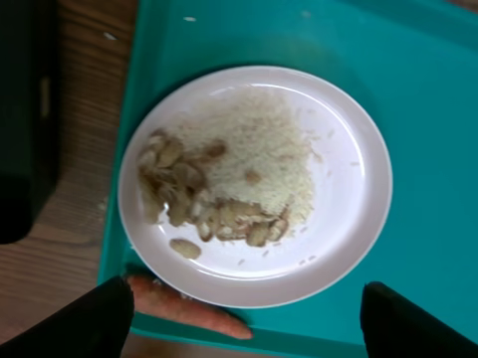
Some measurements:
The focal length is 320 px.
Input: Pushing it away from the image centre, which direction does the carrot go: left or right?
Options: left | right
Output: left
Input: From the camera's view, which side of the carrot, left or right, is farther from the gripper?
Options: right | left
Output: left
